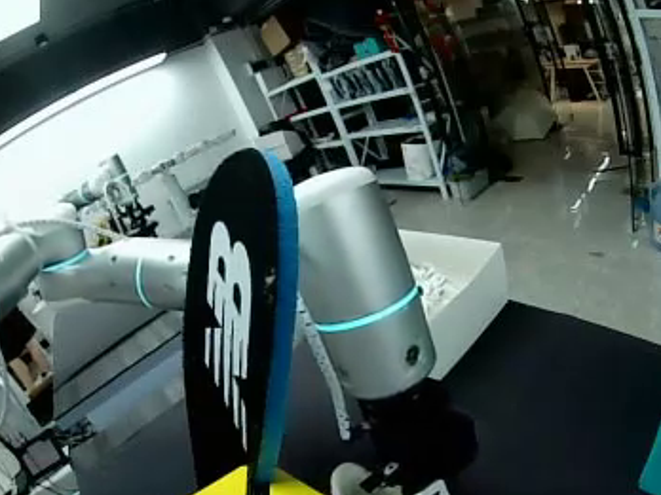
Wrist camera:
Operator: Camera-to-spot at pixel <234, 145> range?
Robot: 4.86 m or so.
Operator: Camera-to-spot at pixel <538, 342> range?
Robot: 0.67 m or so.
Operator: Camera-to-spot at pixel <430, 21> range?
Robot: 2.98 m or so.
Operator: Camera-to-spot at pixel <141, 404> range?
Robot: 0.91 m or so.
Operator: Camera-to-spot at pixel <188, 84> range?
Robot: 4.61 m or so.
